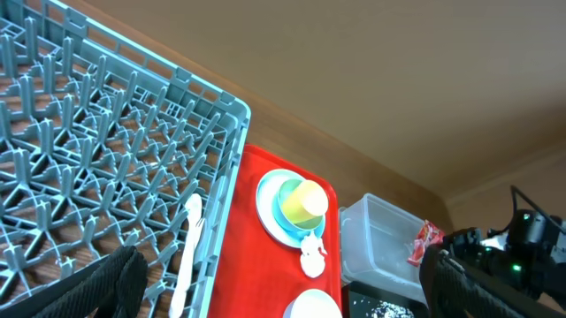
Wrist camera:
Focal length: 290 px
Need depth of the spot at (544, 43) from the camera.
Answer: 62.8 cm
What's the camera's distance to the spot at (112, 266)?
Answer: 7.9 cm
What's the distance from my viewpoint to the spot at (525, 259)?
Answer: 43.3 cm
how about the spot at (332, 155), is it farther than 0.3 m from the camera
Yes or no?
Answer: yes
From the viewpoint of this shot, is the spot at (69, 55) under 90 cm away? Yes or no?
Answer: yes
